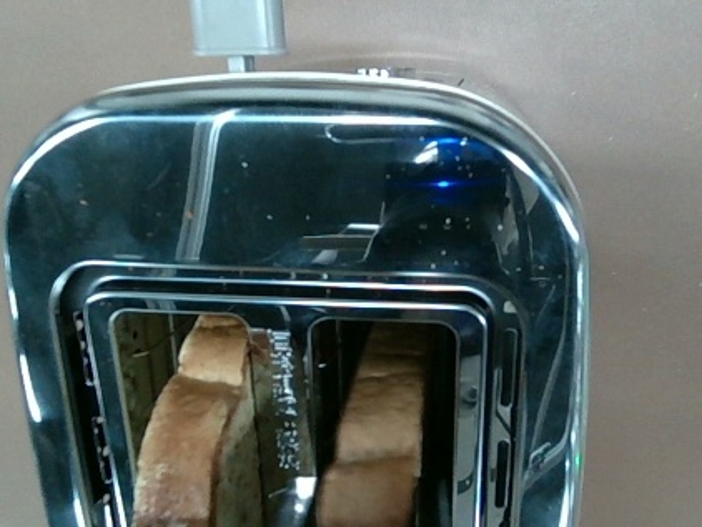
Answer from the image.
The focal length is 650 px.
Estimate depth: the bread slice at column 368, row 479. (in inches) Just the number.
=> 5.5
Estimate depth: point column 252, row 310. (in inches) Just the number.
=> 6.3
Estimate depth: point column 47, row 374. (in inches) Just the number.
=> 7.0
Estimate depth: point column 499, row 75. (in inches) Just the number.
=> 12.0
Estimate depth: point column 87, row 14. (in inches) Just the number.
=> 13.0
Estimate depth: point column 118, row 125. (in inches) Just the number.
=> 5.9
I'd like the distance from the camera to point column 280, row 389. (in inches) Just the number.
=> 6.5
